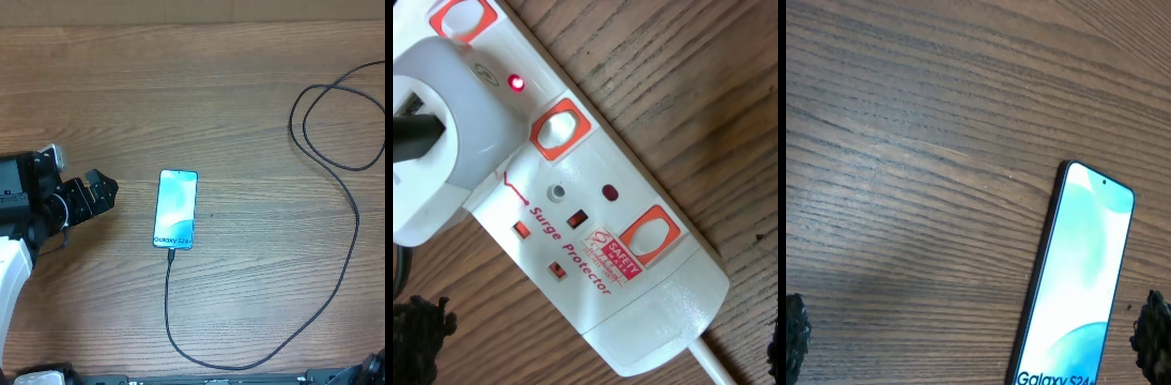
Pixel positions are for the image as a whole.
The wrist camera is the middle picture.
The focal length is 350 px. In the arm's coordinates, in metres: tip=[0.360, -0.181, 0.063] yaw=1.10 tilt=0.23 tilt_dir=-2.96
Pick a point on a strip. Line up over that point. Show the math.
Strip: pixel (517, 83)
Going straight down, the gripper lands at: (628, 250)
Gap right in the picture: about -0.043 m
Gap up in the picture: about 0.065 m
Picture right, in the arm's axes = (cos(yaw), sin(yaw)) = (cos(1.10), sin(1.10)) = (0.454, 0.891)
Picture up, in the arm's axes = (-sin(yaw), cos(yaw)) = (-0.891, 0.454)
Move = gap right * picture right + gap up * picture up = -0.043 * (0.454, 0.891) + 0.065 * (-0.891, 0.454) = (-0.077, -0.009) m
New position = tip + move = (0.360, -0.181) + (-0.077, -0.009) = (0.283, -0.190) m
Distance to move = sqrt((-0.077)^2 + (-0.009)^2) = 0.078 m
Lined up already (within 0.02 m)? 0.078 >= 0.02, so no
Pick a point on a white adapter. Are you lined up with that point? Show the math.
White adapter: pixel (478, 105)
Going straight down, the gripper lands at: (628, 250)
Gap right in the picture: about -0.042 m
Gap up in the picture: about 0.057 m
Picture right, in the arm's axes = (cos(yaw), sin(yaw)) = (cos(1.10), sin(1.10)) = (0.454, 0.891)
Picture up, in the arm's axes = (-sin(yaw), cos(yaw)) = (-0.891, 0.454)
Move = gap right * picture right + gap up * picture up = -0.042 * (0.454, 0.891) + 0.057 * (-0.891, 0.454) = (-0.070, -0.012) m
New position = tip + move = (0.360, -0.181) + (-0.070, -0.012) = (0.290, -0.193) m
Distance to move = sqrt((-0.070)^2 + (-0.012)^2) = 0.071 m
Lined up (within 0.02 m)? 0.071 >= 0.02, so no
